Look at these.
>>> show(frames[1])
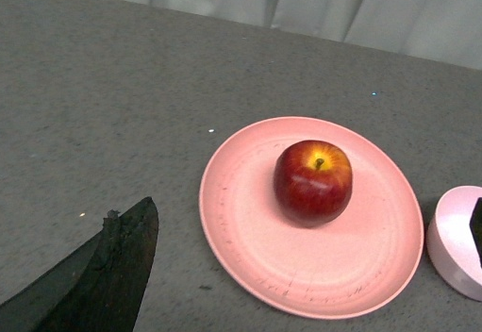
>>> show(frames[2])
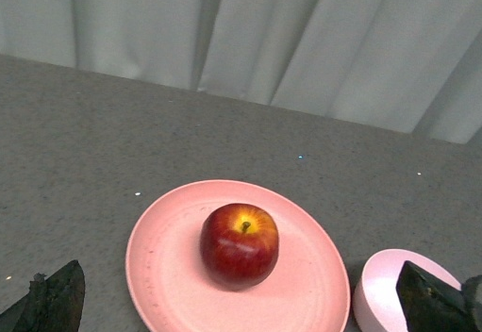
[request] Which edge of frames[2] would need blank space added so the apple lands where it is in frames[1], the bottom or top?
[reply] Bottom.
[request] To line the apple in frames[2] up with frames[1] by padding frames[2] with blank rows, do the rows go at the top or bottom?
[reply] Bottom.
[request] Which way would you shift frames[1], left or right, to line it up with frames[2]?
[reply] Left.
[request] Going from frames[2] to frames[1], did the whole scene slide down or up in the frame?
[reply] Up.
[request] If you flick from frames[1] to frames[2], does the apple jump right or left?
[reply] Left.
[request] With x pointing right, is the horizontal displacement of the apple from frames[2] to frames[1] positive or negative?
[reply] Positive.
